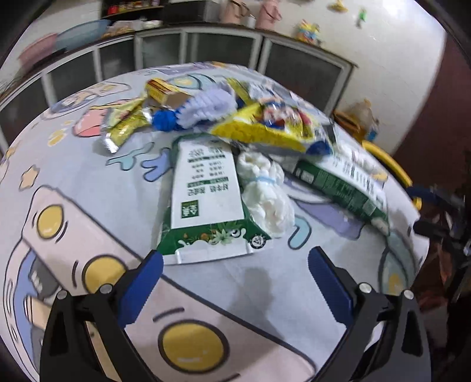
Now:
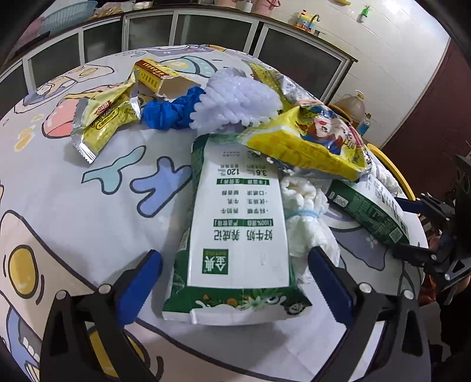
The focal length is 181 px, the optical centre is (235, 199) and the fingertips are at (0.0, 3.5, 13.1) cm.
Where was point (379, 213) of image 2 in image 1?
[346, 186]
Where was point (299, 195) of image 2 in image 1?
[255, 166]
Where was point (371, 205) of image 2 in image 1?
[337, 179]
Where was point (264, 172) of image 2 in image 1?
[221, 150]
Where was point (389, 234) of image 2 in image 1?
[362, 208]
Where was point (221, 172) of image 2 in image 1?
[191, 154]
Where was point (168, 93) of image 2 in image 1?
[171, 104]
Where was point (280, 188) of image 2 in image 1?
[234, 159]
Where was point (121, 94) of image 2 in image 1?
[136, 105]
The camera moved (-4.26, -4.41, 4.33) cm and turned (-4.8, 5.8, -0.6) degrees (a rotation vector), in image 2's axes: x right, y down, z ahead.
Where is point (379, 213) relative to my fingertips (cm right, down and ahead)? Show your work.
In image 1: (346, 186)
Lens distortion: too large to triangulate
Depth ≈ 14.7 cm
Right of the camera ≈ 15.2 cm
Down from the camera ≈ 1.4 cm
From the fingertips = (right, down, depth) - fingertips = (15.2, 1.4, 14.7) - (0.0, 3.5, 13.1) = (15.2, -2.1, 1.6) cm
If I closed now, would that point be between the fingertips? no
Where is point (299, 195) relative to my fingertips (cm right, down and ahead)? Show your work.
In image 1: (255, 166)
Lens distortion: small
Corrected for the turn = (255, 166) rotated by (4.8, -5.8, 0.6) degrees = (237, 150)
Parallax in x = 237 - 299 = -62 px
Pixels from centre = 237 - 235 = 2 px
Depth = (focal length * move right - pixels from centre * move ahead) / parallax = (181 * (-4.26) - 2 * 4.33) / (-62) = (-771.06 - 8.66) / (-62) = -779.72 / (-62) = 12.6 cm
Right of the camera ≈ 4.7 cm
Down from the camera ≈ -0.3 cm
From the fingertips = (right, down, depth) - fingertips = (4.7, -0.3, 12.6) - (0.0, 3.5, 13.1) = (4.7, -3.8, -0.5) cm
If I closed now, would that point be between the fingertips? no
